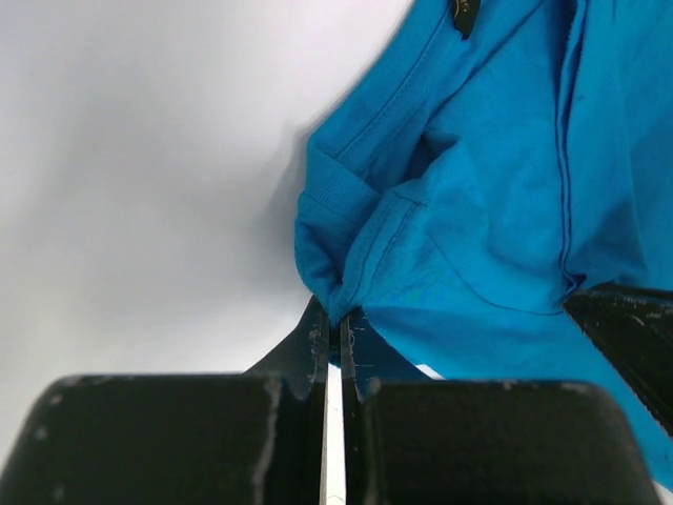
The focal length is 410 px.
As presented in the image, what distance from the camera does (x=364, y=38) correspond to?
149 millimetres

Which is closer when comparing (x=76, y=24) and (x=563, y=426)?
(x=563, y=426)

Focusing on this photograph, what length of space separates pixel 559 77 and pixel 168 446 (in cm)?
18.9

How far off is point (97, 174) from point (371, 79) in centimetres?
9.7

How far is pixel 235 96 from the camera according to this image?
13.9 cm

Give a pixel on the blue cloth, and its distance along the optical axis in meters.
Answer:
[347, 268], 0.144 meters

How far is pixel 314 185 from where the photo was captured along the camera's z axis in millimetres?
143

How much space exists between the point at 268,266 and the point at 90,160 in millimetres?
69

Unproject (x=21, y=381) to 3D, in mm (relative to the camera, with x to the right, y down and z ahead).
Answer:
(-109, 46, 140)

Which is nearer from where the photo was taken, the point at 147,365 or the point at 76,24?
the point at 76,24

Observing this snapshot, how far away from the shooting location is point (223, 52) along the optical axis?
13.5 centimetres

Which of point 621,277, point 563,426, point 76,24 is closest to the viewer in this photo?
point 563,426

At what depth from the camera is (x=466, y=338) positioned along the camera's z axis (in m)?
0.188

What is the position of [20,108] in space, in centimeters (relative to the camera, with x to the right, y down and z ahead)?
(-9.4, -4.1, 12.1)

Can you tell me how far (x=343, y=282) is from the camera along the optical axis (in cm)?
14.3

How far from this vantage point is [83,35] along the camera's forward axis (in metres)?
0.121

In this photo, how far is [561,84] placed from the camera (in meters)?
0.164

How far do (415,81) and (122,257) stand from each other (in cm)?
12.1
